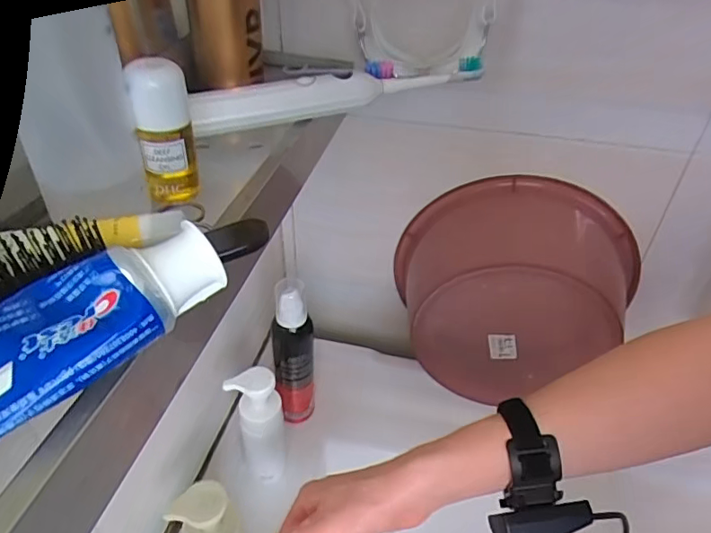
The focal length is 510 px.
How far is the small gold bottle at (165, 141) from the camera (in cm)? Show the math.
Edges: (150, 57), (180, 203)
Real size ≈ 8.1 cm
Size in pixels = √((180 − 150)² + (203 − 57)²) = 149 px
Distance from the camera = focal length × real size / size in pixels = 510 × 8.1 / 149 = 27.7 cm
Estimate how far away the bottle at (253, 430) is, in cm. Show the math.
Edges: (245, 370), (279, 477)
Real size ≈ 13.0 cm
Size in pixels = √((279 − 245)² + (477 − 370)²) = 112 px
Distance from the camera = focal length × real size / size in pixels = 510 × 13.0 / 112 = 59.2 cm
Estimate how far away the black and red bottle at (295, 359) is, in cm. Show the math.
Edges: (291, 277), (294, 423)
Real size ≈ 18.2 cm
Size in pixels = √((294 − 291)² + (423 − 277)²) = 146 px
Distance from the camera = focal length × real size / size in pixels = 510 × 18.2 / 146 = 63.6 cm
